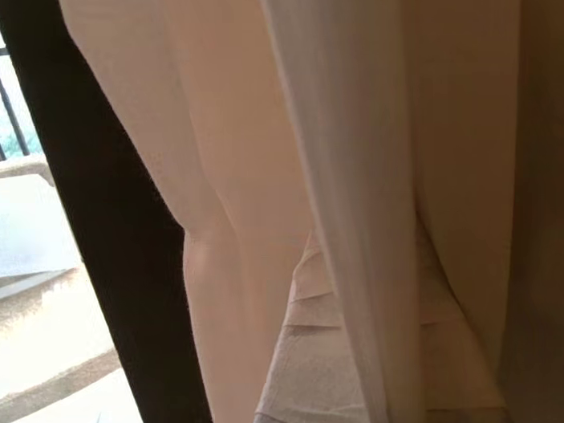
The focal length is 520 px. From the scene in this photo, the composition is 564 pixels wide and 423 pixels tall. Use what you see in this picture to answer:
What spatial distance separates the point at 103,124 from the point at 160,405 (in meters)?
0.244

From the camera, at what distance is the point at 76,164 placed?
0.352 metres

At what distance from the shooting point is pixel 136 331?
1.366 feet

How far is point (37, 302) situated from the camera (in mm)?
1715

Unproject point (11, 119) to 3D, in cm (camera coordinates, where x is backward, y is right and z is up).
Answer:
(-200.4, -100.0, 33.9)

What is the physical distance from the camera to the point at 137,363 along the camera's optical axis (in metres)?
0.432

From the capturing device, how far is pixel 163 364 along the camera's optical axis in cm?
43.2

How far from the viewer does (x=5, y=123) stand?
2.015m

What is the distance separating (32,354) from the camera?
1495 millimetres

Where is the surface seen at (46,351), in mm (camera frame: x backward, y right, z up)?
(-1492, -652, -393)

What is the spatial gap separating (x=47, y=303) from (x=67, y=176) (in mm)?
1500

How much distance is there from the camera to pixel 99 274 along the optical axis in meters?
0.390
